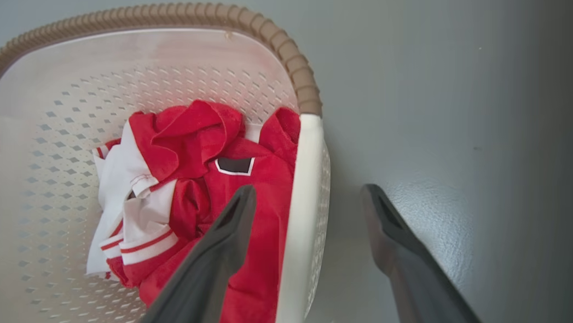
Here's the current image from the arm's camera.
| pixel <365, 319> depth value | 21.7 cm |
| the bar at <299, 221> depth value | 10.4 cm |
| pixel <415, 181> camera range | 22.3 cm |
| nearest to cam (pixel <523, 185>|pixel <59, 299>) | pixel <523, 185> |
